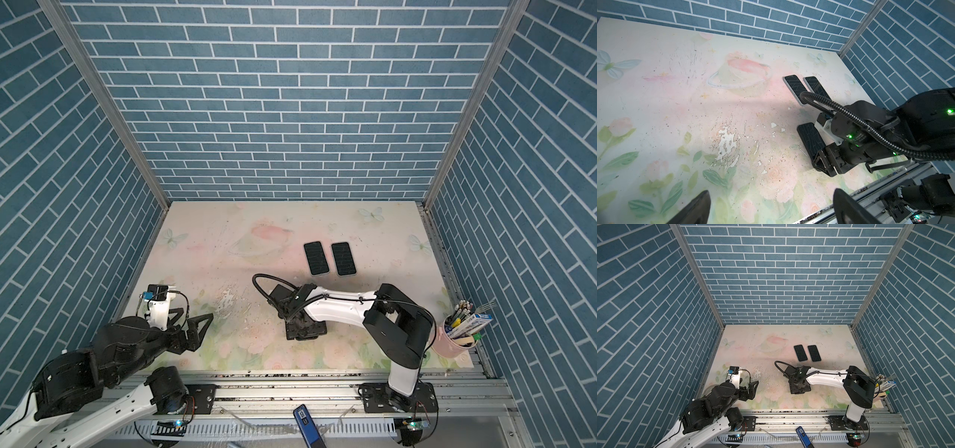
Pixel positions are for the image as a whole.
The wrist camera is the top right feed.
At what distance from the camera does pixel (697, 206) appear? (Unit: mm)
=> Around 76 mm
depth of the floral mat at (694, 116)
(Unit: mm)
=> Around 350 mm
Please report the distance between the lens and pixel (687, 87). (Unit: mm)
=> Around 387 mm
